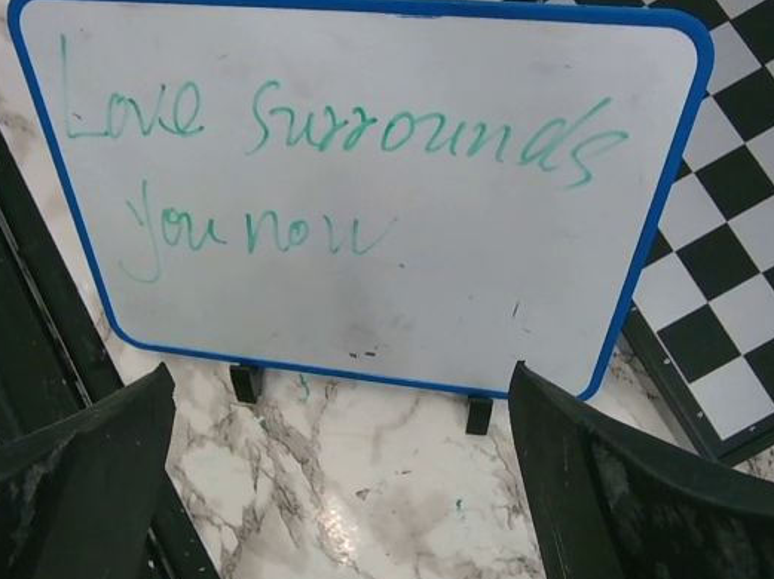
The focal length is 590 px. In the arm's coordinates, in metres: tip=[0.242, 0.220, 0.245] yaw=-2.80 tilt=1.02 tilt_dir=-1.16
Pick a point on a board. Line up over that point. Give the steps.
Board: pixel (733, 325)
Where the gripper would land: (392, 387)
Error right in the picture ~ 0.201 m
Error up in the picture ~ 0.034 m
Picture right, in the arm's axes = (cos(yaw), sin(yaw)) = (cos(-2.80), sin(-2.80)) = (-0.942, -0.335)
Picture up, in the arm's axes = (-sin(yaw), cos(yaw)) = (0.335, -0.942)
Move = error right * picture right + error up * picture up = 0.201 * (-0.942, -0.335) + 0.034 * (0.335, -0.942) = (-0.178, -0.099) m
Target = tip + move = (0.242, 0.220) + (-0.178, -0.099) = (0.064, 0.121) m
Length of the move = sqrt((-0.178)**2 + (-0.099)**2) = 0.204 m
Lined up to begin with (within 0.02 m)? 0.204 >= 0.02, so no
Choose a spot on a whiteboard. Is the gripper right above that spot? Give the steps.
Whiteboard: pixel (382, 189)
Where the gripper would land: (392, 387)
Error right in the picture ~ 0.002 m
Error up in the picture ~ 0.094 m
Picture right, in the arm's axes = (cos(yaw), sin(yaw)) = (cos(-2.80), sin(-2.80)) = (-0.942, -0.335)
Picture up, in the arm's axes = (-sin(yaw), cos(yaw)) = (0.335, -0.942)
Move = error right * picture right + error up * picture up = 0.002 * (-0.942, -0.335) + 0.094 * (0.335, -0.942) = (0.030, -0.089) m
Target = tip + move = (0.242, 0.220) + (0.030, -0.089) = (0.272, 0.131) m
Length of the move = sqrt(0.030**2 + (-0.089)**2) = 0.094 m
Lined up (within 0.02 m)? 0.094 >= 0.02, so no
